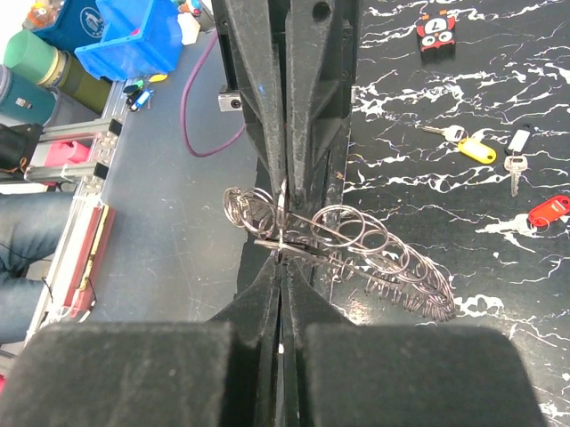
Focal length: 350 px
If the image were mistakenly rotated 180 degrees, which side of centre would the yellow key at pixel (472, 147) land on, left or right?
left
Starting a slow downward pan at the top of the picture, which would a viewer see before the other: the yellow key at pixel (472, 147) or the red key at pixel (547, 213)?
the yellow key
